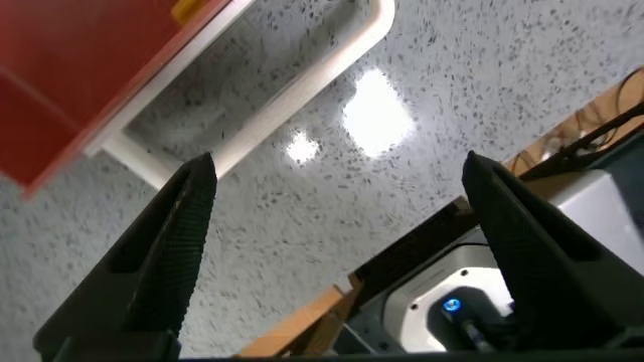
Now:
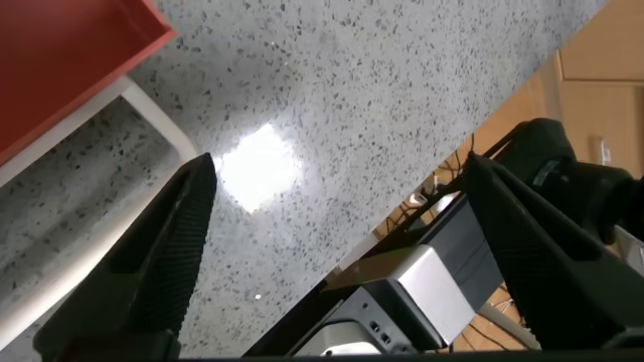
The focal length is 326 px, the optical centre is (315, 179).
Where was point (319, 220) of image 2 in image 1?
[487, 112]
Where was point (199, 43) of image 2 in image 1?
out of view
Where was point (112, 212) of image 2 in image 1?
[298, 76]
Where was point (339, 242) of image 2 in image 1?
[505, 142]
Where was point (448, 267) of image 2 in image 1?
[624, 203]
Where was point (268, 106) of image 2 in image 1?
out of view
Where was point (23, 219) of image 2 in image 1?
[232, 74]
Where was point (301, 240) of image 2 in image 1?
[465, 133]
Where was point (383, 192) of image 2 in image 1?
[567, 88]
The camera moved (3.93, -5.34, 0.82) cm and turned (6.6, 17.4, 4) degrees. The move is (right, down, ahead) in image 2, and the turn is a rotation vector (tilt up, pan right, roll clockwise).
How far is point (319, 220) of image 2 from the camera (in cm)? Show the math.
Same point in image 1: (487, 112)
Lens distortion: small
Corrected for the turn = (487, 112) rotated by (-6.6, -17.4, -4) degrees = (370, 148)
Disparity in y = 148 − 220 = -72 px
Pixels from centre = 148 − 179 = -31 px
Depth = (focal length × move down − pixels from centre × move ahead) / disparity = (326 × (-5.34) − (-31) × 0.82) / (-72) = (-1740.84 − (-25.42)) / (-72) = -1715.42 / (-72) = 23.8 cm
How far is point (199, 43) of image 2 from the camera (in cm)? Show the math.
Same point in image 1: out of view, so can't triangulate
Estimated depth ≈ 17.0 cm
